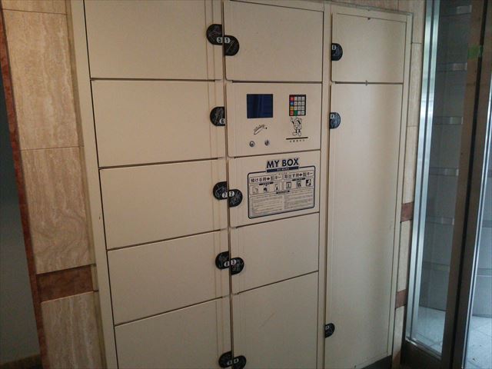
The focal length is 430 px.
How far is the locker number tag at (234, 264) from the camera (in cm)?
164.7
